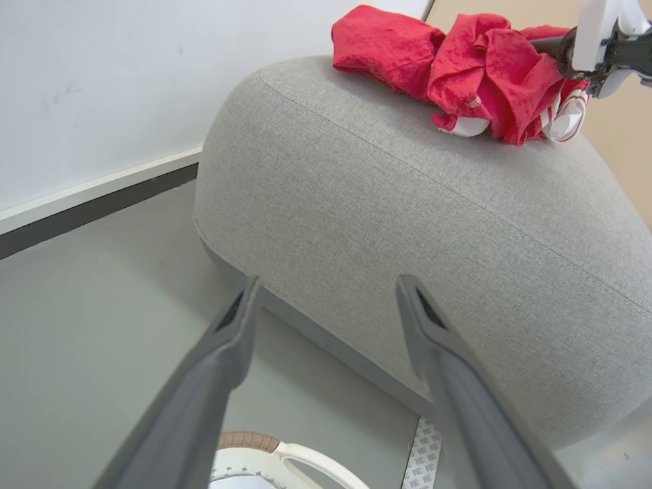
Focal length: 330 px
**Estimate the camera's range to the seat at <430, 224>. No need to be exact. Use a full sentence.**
The depth of the seat at <430, 224> is 31 cm.

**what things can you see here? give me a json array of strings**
["grey upholstered seat", "crumpled red and white cloth", "grey gripper fingers", "another robot gripper", "white basket with a brown handle grip", "patterned white strip", "grey floor", "white wall"]

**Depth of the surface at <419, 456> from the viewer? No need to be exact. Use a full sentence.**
Relative to the camera, the surface at <419, 456> sits at a depth of 44 cm.

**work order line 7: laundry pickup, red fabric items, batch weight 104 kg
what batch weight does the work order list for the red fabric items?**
104 kg

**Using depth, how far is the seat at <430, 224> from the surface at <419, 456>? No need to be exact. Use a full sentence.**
A straight line from the seat at <430, 224> to the surface at <419, 456> would be 34 cm long.

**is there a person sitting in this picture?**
no, there's nobody in view.

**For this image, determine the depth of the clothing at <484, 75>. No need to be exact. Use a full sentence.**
The camera is separated from the clothing at <484, 75> by 31 cm.

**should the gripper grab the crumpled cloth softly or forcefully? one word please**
softly

